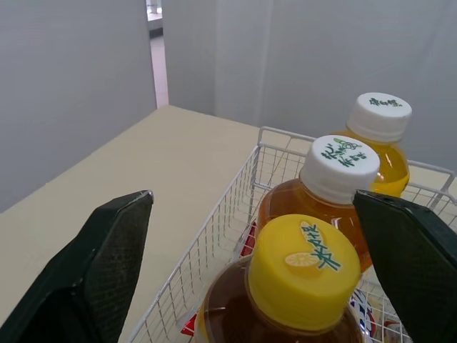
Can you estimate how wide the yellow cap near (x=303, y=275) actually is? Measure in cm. The true width of the yellow cap near (x=303, y=275) is 2.6 cm.
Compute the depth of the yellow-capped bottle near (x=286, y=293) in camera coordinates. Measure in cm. The distance from the camera to the yellow-capped bottle near (x=286, y=293) is 7.0 cm.
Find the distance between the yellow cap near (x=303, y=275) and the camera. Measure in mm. The distance from the camera to the yellow cap near (x=303, y=275) is 70 mm.
